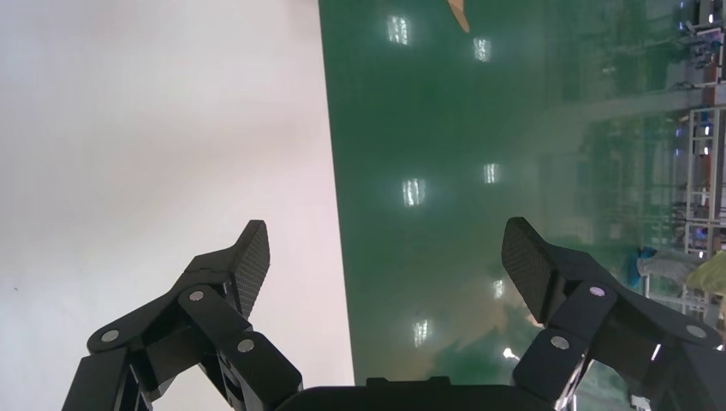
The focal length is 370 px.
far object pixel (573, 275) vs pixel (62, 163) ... pixel (62, 163)
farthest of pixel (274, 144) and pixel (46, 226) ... pixel (274, 144)
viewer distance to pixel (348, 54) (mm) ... 351
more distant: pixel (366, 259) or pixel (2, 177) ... pixel (366, 259)
